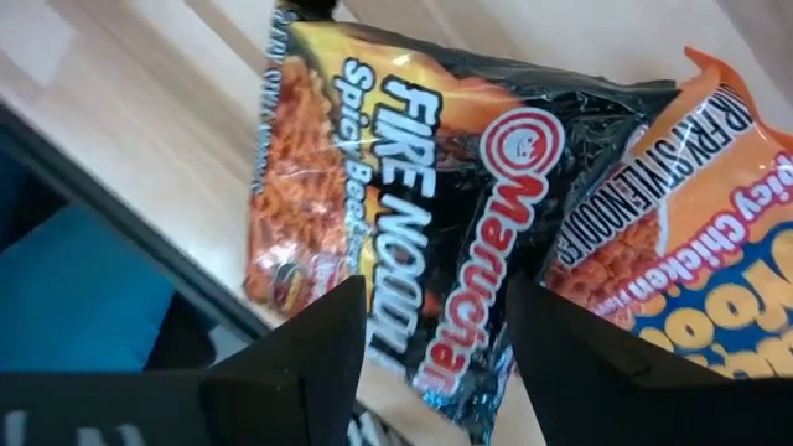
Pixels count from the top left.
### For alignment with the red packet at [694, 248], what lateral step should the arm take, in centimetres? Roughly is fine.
right 8 centimetres

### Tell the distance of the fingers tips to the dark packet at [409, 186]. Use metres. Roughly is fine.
roughly 0.03 metres

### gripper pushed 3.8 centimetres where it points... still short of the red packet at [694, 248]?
nope

